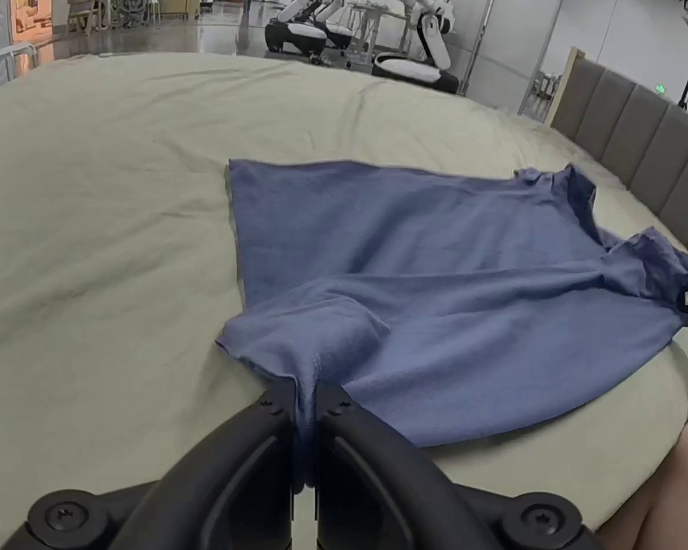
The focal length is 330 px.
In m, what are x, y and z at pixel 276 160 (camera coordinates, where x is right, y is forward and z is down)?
(-0.078, 0.370, -0.135)

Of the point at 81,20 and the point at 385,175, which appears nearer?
the point at 385,175

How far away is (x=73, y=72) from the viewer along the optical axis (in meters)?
0.552

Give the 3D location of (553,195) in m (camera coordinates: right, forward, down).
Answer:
(0.375, 0.506, -0.131)

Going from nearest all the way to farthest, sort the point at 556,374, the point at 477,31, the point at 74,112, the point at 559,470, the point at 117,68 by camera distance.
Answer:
the point at 559,470, the point at 556,374, the point at 74,112, the point at 117,68, the point at 477,31

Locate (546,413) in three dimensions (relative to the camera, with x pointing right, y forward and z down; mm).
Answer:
(142, 194, 98)

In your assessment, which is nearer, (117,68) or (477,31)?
(117,68)

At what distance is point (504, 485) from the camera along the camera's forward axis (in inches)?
6.80

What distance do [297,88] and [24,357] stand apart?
67.9cm

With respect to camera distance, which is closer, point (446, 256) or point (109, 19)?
point (446, 256)

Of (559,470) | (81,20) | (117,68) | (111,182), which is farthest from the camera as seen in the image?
(81,20)

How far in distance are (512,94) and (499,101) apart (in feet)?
0.624

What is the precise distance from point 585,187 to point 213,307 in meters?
0.627

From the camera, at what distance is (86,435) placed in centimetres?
12.9

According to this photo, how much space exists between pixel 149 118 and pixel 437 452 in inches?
20.89

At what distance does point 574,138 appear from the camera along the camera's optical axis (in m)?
1.059

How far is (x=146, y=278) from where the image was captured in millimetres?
211

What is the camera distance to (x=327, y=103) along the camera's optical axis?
58.8 cm

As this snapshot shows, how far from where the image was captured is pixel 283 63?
817mm

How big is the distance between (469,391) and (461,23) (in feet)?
14.084

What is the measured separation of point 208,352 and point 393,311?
0.122 metres

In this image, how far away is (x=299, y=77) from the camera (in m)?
0.712

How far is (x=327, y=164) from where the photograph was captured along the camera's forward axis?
38.0cm
